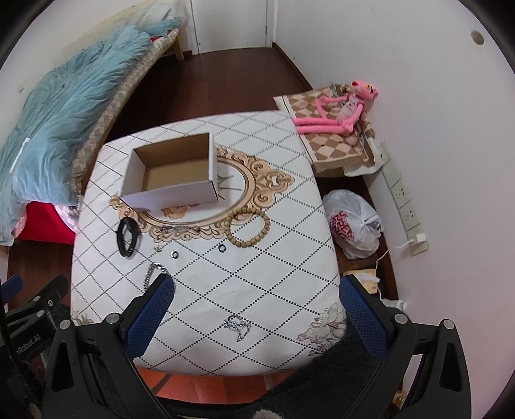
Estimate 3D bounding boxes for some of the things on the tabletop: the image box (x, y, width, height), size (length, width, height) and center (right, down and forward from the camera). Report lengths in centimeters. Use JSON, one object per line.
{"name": "black wristwatch", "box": [116, 217, 25, 40], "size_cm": [7.1, 6.2, 3.3], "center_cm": [-25.2, 5.2, 32.2]}
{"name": "white cardboard box", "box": [120, 133, 99, 79], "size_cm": [19.7, 14.0, 7.3], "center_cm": [-17.2, -7.5, 36.3]}

